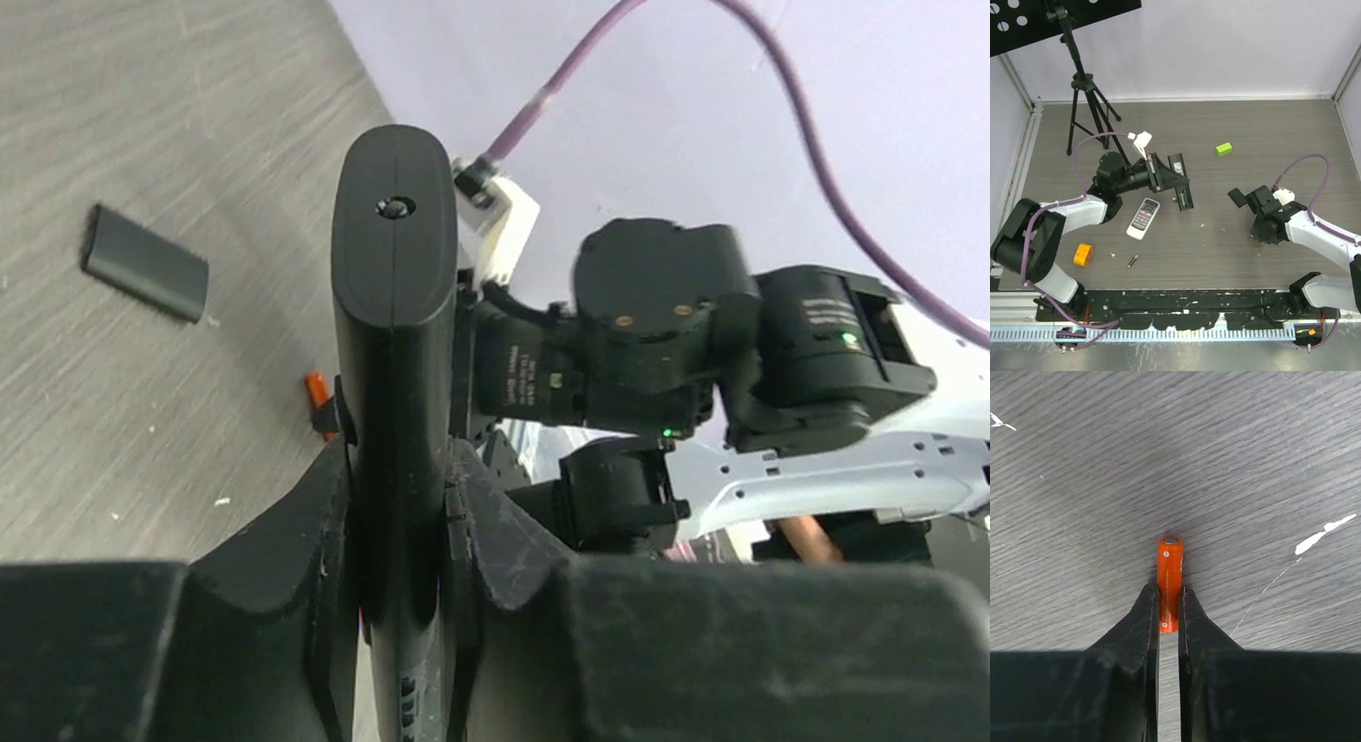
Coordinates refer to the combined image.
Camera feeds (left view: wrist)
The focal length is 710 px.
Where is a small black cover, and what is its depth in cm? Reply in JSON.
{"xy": [146, 262], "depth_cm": 33.7}
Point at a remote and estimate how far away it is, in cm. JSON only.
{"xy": [393, 281], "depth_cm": 8.0}
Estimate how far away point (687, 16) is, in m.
0.603
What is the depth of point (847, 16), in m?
0.580
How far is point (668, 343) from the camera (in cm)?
27.6
